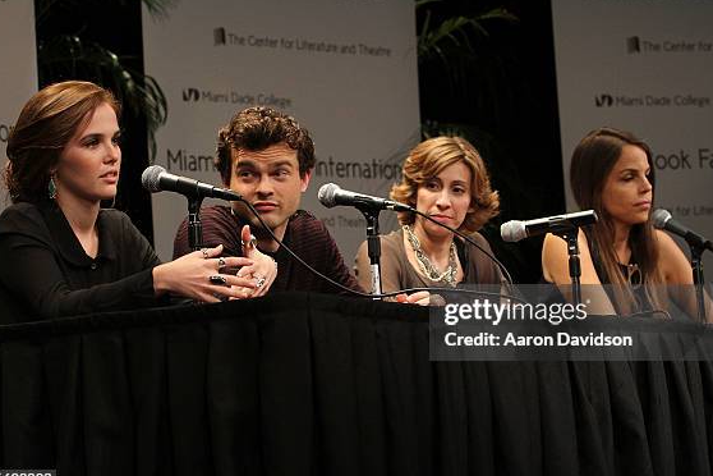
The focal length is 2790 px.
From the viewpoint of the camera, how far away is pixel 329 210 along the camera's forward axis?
11.6 metres

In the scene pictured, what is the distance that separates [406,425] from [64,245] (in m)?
1.32

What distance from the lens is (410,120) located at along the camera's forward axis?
12195 mm

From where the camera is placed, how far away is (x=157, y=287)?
564cm

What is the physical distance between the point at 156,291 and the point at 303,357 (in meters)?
0.73

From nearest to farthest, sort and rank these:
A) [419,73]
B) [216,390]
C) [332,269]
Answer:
[216,390]
[332,269]
[419,73]

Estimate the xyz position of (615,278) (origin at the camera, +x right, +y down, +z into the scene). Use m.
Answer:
(0.79, 0.12, 8.53)

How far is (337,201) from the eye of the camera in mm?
6504

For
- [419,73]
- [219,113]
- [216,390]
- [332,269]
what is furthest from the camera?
[419,73]

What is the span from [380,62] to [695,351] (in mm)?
5942

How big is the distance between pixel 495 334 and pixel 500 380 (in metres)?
0.11

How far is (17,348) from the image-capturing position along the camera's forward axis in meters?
5.41

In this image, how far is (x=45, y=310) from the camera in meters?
5.83

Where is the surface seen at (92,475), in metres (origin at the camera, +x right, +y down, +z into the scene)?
(-0.49, 0.44, 5.16)

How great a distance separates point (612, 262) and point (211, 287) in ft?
10.4

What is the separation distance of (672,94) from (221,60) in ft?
7.96

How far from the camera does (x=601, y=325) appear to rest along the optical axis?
5.96 m

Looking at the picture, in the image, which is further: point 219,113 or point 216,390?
point 219,113

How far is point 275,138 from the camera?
24.2 feet

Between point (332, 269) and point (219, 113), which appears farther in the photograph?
point (219, 113)

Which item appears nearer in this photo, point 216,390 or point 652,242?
point 216,390

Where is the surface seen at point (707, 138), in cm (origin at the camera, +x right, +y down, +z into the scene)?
(159, -45, 1265)

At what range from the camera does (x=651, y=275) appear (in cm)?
880
